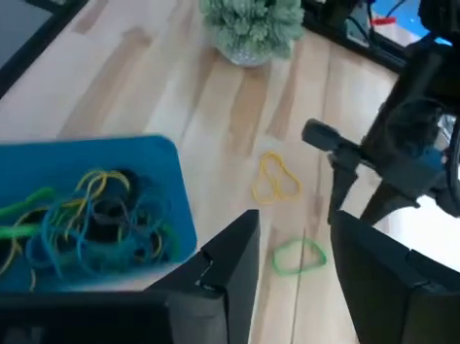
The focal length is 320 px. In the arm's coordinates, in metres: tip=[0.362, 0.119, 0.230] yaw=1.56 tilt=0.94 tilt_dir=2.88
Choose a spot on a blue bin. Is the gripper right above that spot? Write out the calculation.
Blue bin: at (9, 169)
Going straight down, the gripper lands at: (200, 313)
Gap right in the image ~ -0.183 m
Gap up in the image ~ 0.101 m
Image right, in the arm's axes = (cos(yaw), sin(yaw)) = (cos(1.56), sin(1.56)) = (0.011, 1.000)
Image up, in the arm's axes = (-sin(yaw), cos(yaw)) = (-1.000, 0.011)
Move = gap right * image right + gap up * image up = -0.183 * (0.011, 1.000) + 0.101 * (-1.000, 0.011) = (-0.103, -0.182) m
Target = tip + move = (0.362, 0.119) + (-0.103, -0.182) = (0.259, -0.063) m
Length of the move = sqrt((-0.103)**2 + (-0.182)**2) = 0.209 m
Lined up (within 0.02 m)? 0.209 >= 0.02, so no
